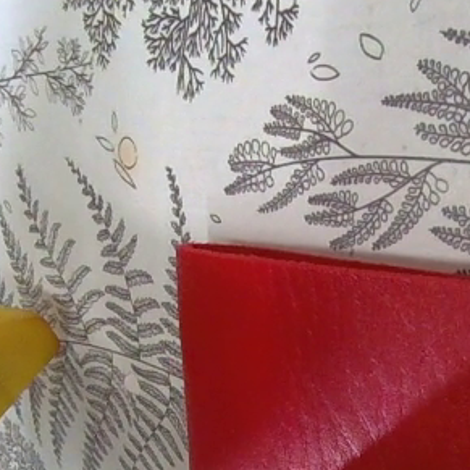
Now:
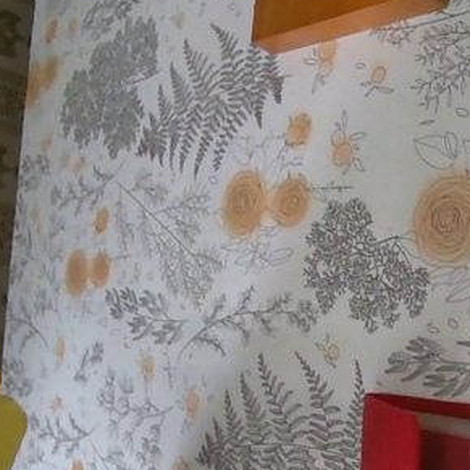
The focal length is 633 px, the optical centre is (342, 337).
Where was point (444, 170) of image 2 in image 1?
out of view
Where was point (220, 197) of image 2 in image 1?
out of view
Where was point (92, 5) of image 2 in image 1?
out of view
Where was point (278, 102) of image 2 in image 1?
out of view
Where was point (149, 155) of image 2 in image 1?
out of view
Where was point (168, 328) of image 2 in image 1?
out of view
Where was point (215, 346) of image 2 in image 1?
out of view
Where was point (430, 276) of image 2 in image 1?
out of view
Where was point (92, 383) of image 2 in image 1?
out of view
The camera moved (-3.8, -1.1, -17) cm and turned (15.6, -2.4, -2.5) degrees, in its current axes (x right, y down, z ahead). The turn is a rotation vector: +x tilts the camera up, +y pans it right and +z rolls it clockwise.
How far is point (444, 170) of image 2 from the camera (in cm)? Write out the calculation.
Match in image 1: out of view, so can't triangulate
Estimated depth ≈ 28.5 cm
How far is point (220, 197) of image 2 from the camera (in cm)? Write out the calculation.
Match in image 1: out of view, so can't triangulate
Estimated depth ≈ 39.4 cm
